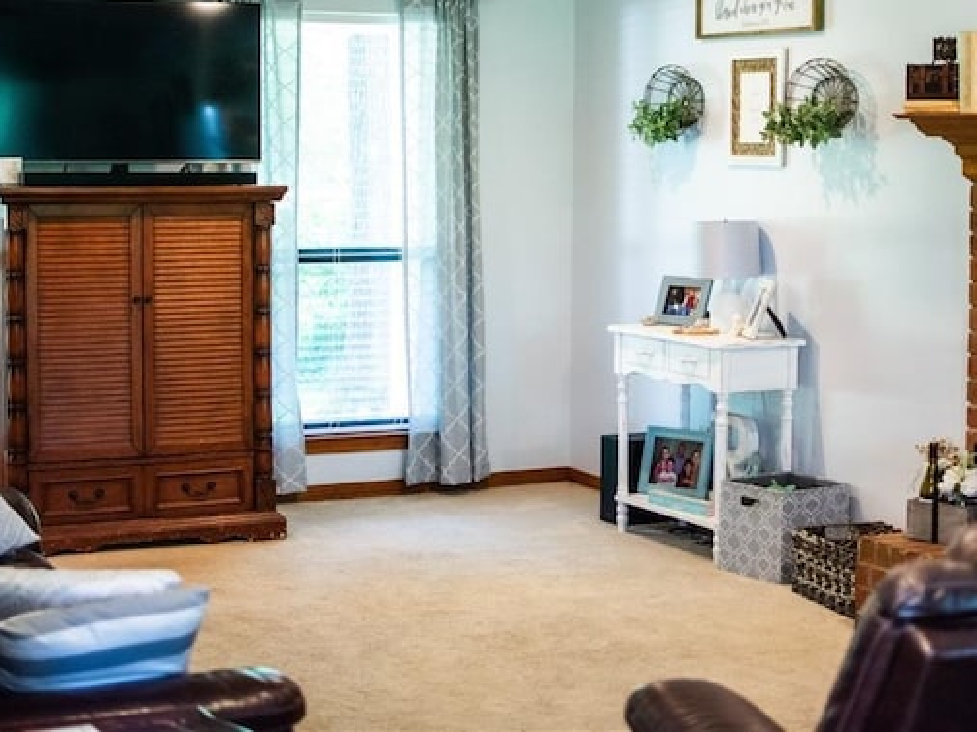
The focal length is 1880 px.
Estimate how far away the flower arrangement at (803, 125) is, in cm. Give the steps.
Endpoints: (764, 115), (849, 124)
True span ≈ 31.1 cm
Span in the image = √((849 − 764)² + (124 − 115)²) = 85 px
Depth = focal length × true span ÷ span in the image = 1880 × 31.1 ÷ 85 = 687.9 cm
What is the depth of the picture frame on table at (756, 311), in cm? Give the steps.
Endpoints: (768, 275), (752, 339)
True span ≈ 24.6 cm
Span in the image = √((768 − 752)² + (339 − 275)²) = 66 px
Depth = focal length × true span ÷ span in the image = 1880 × 24.6 ÷ 66 = 700.7 cm
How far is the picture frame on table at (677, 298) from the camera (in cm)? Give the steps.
Endpoints: (651, 321), (712, 280)
True span ≈ 29.0 cm
Span in the image = √((712 − 651)² + (321 − 280)²) = 73 px
Depth = focal length × true span ÷ span in the image = 1880 × 29.0 ÷ 73 = 746.8 cm
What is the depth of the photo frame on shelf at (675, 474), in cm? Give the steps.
Endpoints: (675, 428), (675, 506)
True span ≈ 30.6 cm
Span in the image = 506 − 428 = 78 px
Depth = focal length × true span ÷ span in the image = 1880 × 30.6 ÷ 78 = 737.5 cm
